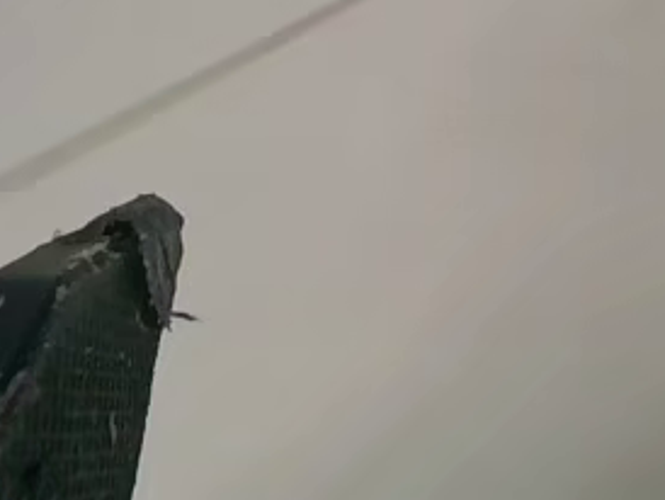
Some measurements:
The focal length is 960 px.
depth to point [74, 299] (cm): 7.9
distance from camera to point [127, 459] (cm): 9.2
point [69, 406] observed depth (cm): 7.7
